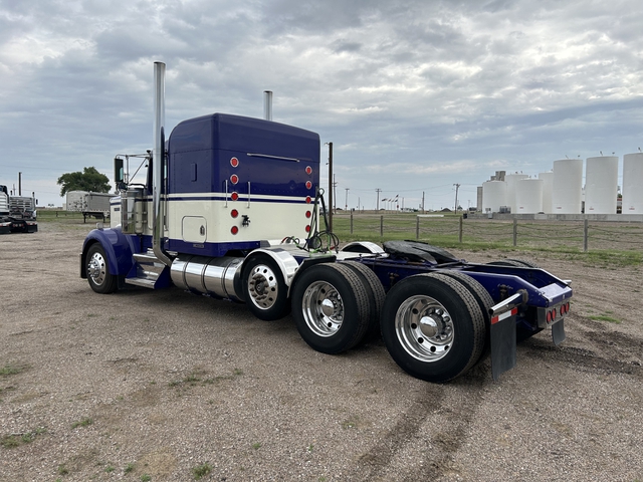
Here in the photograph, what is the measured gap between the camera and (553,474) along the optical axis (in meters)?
2.89

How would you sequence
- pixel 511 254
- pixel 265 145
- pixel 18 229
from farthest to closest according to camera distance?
1. pixel 18 229
2. pixel 511 254
3. pixel 265 145

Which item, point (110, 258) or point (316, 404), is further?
point (110, 258)

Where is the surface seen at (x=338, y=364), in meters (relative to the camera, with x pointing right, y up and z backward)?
(0.17, -1.28, -4.90)

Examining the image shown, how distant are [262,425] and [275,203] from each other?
14.1ft

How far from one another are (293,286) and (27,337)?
335 cm

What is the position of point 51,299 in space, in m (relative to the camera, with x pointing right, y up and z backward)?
(-4.72, -1.03, -8.23)

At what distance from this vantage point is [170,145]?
723cm

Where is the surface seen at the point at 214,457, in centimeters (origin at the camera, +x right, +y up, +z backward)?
(-70, -141, -307)

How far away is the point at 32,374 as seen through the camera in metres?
4.55

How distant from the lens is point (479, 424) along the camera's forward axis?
3584mm

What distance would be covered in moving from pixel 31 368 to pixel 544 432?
4710 millimetres

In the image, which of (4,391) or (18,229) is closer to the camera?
(4,391)

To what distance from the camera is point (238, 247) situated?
22.7 feet

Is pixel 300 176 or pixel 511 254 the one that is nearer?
pixel 300 176

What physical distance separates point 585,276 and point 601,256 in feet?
15.5

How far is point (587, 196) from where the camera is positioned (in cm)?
5634

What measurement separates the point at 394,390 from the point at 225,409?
58.7 inches

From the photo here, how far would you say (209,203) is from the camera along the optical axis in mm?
6680

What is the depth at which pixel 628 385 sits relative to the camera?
430 centimetres

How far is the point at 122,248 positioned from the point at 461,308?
6392mm

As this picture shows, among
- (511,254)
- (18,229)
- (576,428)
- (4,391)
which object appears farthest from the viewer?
(18,229)

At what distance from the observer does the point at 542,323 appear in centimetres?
436
